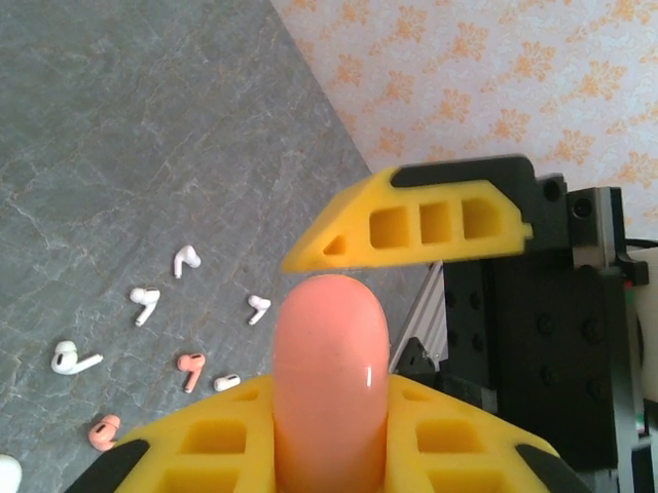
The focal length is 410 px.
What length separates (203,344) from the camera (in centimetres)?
36.8

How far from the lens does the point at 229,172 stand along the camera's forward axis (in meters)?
0.460

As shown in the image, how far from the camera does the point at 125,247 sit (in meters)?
0.344

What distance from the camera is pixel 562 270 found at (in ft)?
0.398

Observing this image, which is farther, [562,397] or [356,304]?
[562,397]

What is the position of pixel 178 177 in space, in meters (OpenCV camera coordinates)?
(-0.147, -0.071, 0.406)

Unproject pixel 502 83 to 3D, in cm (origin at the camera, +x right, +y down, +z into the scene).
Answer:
(26.8, -24.6, 60.3)

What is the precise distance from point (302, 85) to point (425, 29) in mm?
205

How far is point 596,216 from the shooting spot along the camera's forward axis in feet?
0.390

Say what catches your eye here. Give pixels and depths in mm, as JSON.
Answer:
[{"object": "tiny stemmed plastic white earbuds", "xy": [145, 304], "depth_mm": 335}]

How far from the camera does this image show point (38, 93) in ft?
1.084

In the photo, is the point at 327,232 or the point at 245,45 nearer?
the point at 327,232

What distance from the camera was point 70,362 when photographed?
10.91 inches

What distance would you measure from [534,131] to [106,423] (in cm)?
65.5

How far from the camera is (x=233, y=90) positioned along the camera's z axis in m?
0.508

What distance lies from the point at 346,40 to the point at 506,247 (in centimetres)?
66.1

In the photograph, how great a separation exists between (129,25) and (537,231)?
1.531ft
